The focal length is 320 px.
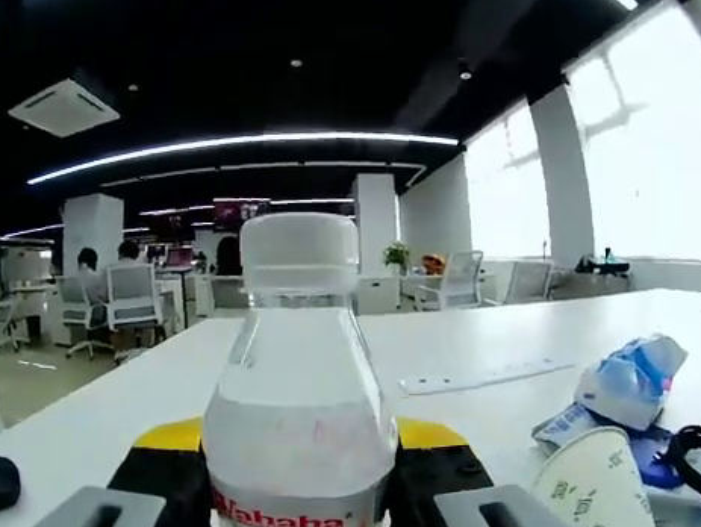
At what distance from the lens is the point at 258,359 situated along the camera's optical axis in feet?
0.239

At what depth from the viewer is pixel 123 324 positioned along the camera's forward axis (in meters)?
2.335

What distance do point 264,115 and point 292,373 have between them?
146.99 inches

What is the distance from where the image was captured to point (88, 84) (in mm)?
1767

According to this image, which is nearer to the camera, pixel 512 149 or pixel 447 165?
pixel 512 149

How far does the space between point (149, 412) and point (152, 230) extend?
4954mm

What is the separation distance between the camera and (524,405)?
31.0cm

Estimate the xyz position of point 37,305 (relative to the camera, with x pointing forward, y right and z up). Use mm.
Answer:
(2791, -4286, -555)

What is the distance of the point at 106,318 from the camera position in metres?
2.640

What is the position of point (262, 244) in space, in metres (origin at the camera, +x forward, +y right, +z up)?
(0.075, -0.021, 0.005)

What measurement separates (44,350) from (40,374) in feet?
3.352

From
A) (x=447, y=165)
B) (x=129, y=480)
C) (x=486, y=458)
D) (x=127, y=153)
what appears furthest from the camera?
(x=447, y=165)

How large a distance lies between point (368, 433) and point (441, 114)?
404.2cm

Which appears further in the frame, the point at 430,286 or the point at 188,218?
the point at 188,218

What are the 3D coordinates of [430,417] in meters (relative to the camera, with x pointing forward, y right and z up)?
(0.311, 0.091, -0.164)

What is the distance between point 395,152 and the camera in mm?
4654

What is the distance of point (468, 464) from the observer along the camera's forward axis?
0.230 feet

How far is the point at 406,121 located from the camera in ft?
12.063

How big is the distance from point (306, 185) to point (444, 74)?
294.1 cm

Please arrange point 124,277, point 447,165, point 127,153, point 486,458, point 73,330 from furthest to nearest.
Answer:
1. point 447,165
2. point 127,153
3. point 73,330
4. point 124,277
5. point 486,458

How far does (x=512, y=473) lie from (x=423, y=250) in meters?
5.338

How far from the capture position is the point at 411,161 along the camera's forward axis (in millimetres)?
4783
